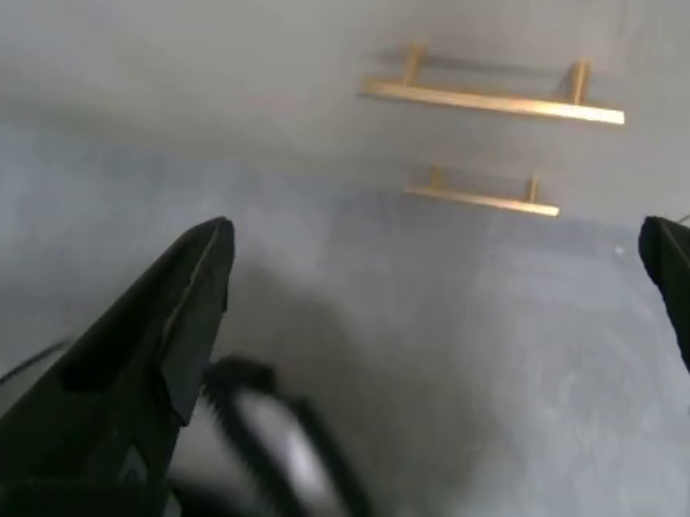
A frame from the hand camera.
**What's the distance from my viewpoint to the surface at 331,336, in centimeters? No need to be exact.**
Around 69 centimeters.

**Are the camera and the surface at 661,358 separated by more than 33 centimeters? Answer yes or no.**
Yes.

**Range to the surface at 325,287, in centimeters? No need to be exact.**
The surface at 325,287 sits about 70 centimeters away.

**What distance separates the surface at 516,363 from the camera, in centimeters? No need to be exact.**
The surface at 516,363 sits about 64 centimeters away.

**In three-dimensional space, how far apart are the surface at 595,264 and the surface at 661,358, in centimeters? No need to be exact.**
Approximately 13 centimeters.

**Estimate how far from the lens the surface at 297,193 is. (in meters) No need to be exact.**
Approximately 0.72 meters.

